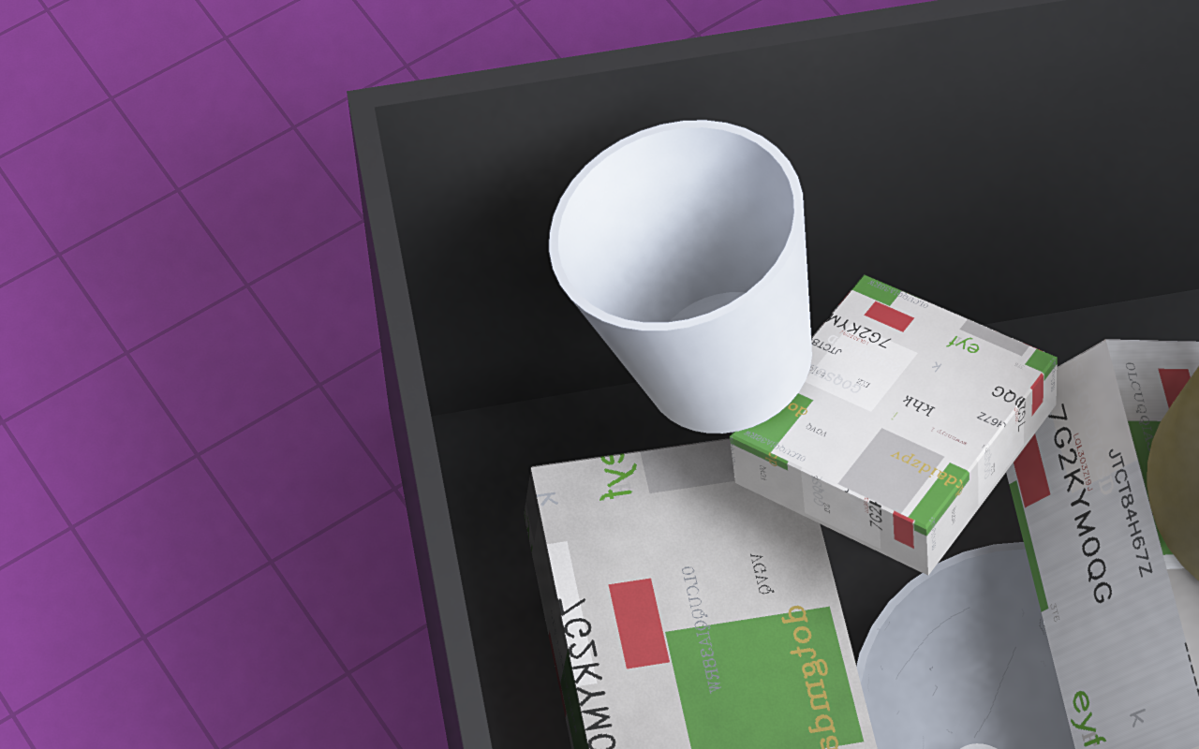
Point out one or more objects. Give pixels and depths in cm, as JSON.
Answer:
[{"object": "cup", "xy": [688, 258], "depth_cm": 95.0}]

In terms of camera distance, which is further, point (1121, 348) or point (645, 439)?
point (645, 439)

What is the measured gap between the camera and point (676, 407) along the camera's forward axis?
36.35 inches

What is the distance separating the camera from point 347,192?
45.70 inches

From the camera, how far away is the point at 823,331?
95.9 centimetres

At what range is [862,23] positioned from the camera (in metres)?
0.93

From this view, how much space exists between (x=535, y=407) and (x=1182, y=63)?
0.29 m

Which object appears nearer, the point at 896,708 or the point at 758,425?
the point at 758,425

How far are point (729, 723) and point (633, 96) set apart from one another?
21.9 centimetres

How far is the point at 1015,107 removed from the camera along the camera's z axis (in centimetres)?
98.9

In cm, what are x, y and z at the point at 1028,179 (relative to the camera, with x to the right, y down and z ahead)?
(16.1, -7.3, 103.4)

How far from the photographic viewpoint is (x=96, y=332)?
1.13 m

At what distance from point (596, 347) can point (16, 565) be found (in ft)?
0.79

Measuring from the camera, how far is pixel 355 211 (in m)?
1.16

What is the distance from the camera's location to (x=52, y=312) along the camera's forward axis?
44.55 inches

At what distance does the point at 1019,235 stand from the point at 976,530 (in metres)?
0.12

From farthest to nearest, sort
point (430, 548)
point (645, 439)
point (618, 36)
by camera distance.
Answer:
point (618, 36) > point (645, 439) > point (430, 548)

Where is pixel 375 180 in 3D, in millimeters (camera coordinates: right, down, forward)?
(-73, -64, 901)
